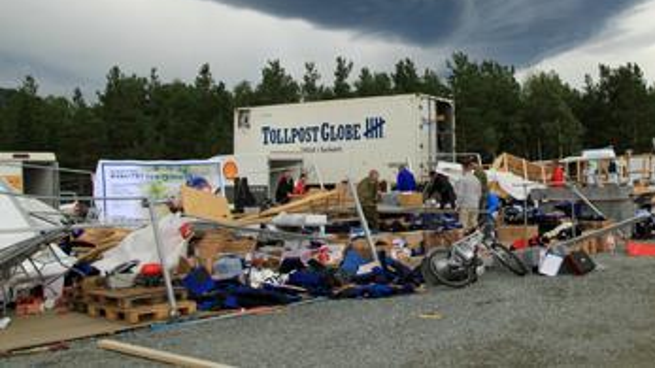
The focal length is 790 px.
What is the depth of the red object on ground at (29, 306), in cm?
981.2
